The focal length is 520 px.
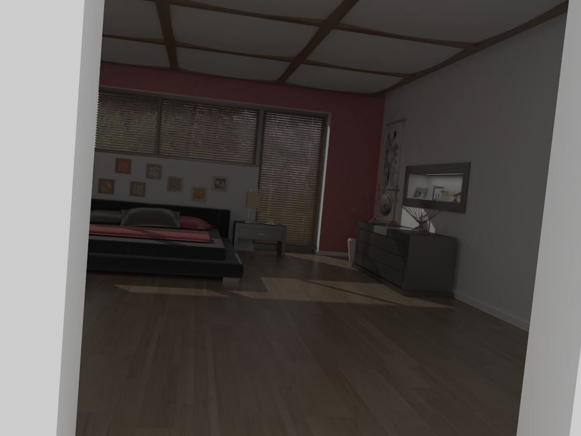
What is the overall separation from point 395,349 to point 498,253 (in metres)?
1.81

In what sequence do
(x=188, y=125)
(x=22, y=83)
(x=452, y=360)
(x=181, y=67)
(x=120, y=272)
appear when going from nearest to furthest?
(x=22, y=83), (x=452, y=360), (x=120, y=272), (x=181, y=67), (x=188, y=125)

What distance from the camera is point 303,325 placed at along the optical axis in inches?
145

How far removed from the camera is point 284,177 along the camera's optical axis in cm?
778

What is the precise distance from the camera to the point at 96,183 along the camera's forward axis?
7.04 m

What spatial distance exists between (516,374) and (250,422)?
5.69 ft

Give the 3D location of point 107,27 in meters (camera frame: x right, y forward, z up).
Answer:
(-1.76, 5.01, 1.83)

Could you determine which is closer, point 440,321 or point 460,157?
point 440,321

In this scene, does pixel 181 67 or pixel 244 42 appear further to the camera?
pixel 181 67

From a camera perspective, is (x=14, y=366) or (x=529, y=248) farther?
(x=529, y=248)

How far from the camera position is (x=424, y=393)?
8.54 feet

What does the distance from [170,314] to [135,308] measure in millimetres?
277

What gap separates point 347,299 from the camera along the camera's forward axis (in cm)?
470

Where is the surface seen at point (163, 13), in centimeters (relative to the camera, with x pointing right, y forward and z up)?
(-110, 453, 177)

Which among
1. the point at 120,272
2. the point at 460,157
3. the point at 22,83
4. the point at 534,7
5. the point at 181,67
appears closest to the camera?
the point at 22,83

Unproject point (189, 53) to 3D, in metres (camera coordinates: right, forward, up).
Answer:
(-1.15, 5.93, 1.86)

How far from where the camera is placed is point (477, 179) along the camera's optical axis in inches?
198

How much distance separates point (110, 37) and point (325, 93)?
318 cm

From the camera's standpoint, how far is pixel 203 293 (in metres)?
4.43

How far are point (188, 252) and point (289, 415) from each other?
120 inches

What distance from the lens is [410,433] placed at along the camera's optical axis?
215 centimetres

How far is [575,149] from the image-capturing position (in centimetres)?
135

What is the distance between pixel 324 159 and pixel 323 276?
2.51 meters
